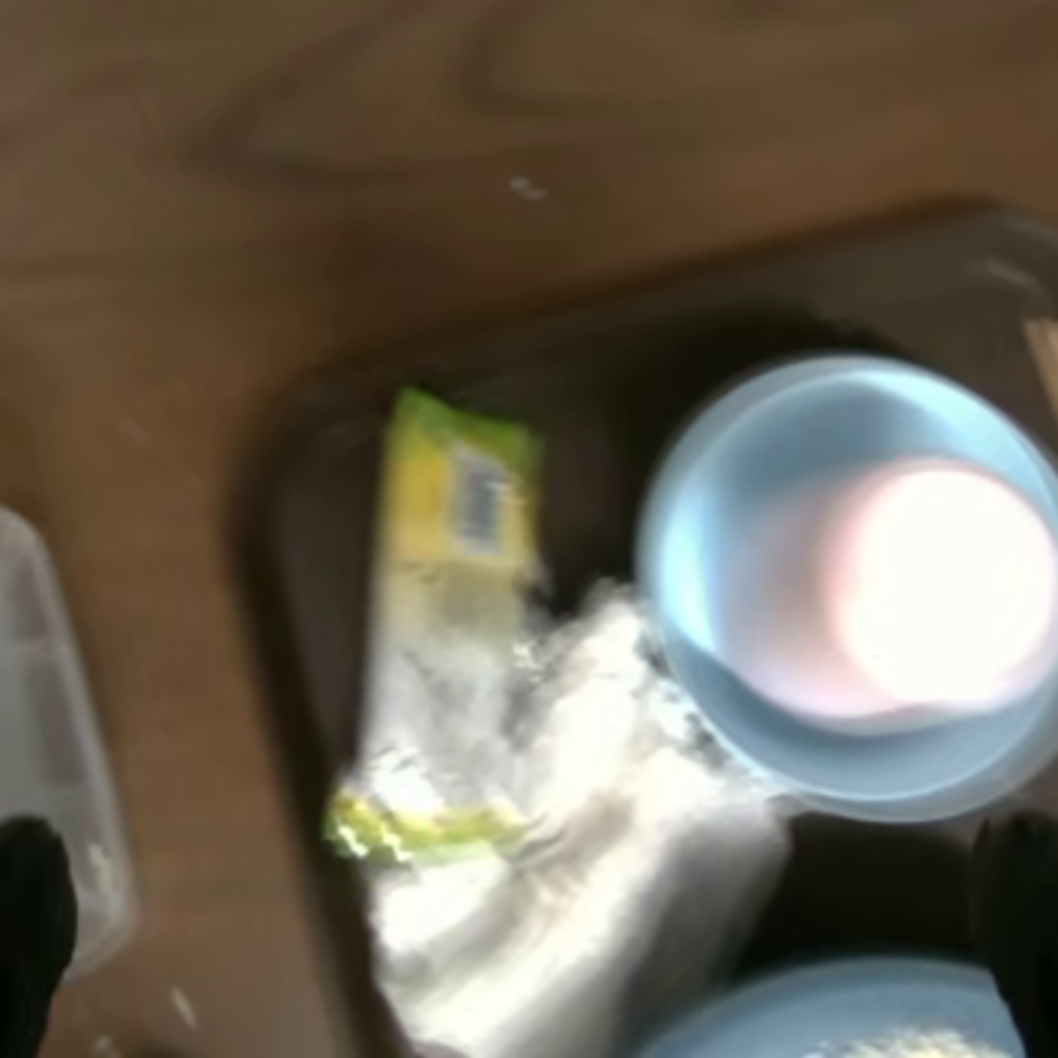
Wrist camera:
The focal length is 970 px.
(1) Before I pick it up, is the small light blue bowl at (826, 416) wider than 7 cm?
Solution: yep
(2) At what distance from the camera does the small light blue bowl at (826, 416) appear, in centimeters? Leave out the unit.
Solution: 27.2
